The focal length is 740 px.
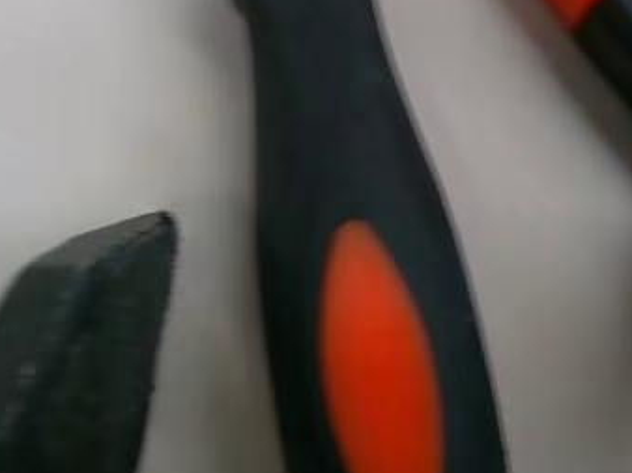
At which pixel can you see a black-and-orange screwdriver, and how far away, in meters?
[367,371], 0.081 meters

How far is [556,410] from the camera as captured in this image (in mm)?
94

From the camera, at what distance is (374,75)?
92 millimetres

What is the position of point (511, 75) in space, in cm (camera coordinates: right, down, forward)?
(2.8, -2.3, 10.4)

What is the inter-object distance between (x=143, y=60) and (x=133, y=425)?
0.056 meters

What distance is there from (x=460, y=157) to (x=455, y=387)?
0.036 meters

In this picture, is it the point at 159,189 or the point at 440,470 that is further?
the point at 159,189

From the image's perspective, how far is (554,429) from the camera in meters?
0.093

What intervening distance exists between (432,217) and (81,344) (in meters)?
0.041

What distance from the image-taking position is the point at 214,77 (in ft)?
0.362

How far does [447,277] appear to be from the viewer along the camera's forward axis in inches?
3.35

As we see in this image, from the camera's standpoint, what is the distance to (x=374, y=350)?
8.2cm

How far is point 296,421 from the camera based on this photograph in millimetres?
85

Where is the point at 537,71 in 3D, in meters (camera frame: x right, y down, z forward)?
(0.032, -0.024, 0.103)

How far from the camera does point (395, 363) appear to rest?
0.266ft

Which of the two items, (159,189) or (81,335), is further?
(159,189)
